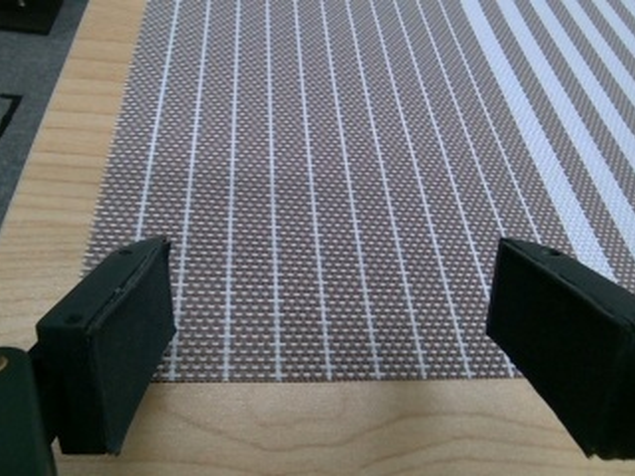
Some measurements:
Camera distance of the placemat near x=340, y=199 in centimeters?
14.0

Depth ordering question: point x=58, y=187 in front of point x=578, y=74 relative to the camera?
yes

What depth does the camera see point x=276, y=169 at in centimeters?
14.1

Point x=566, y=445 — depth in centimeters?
11.4

